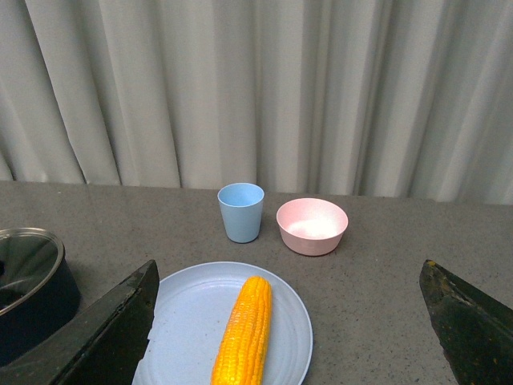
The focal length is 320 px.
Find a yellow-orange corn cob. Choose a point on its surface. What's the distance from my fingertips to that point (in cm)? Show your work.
Where the fingertips would meet: pixel (282, 268), depth ~ 10.0 cm
Yellow-orange corn cob: pixel (243, 349), depth ~ 32.4 cm
Forward = object depth - fingertip depth = 32.4 - 10.0 = 22.4 cm
Right of the fingertips ~ -2.2 cm
Down from the fingertips ~ 13.3 cm
Distance = sqrt(forward**2 + right**2 + down**2) = sqrt(22.4**2 + (-2.2)**2 + 13.3**2) = 26.1 cm
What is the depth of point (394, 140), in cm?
63.5
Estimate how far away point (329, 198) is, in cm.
68.2
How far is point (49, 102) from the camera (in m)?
0.649
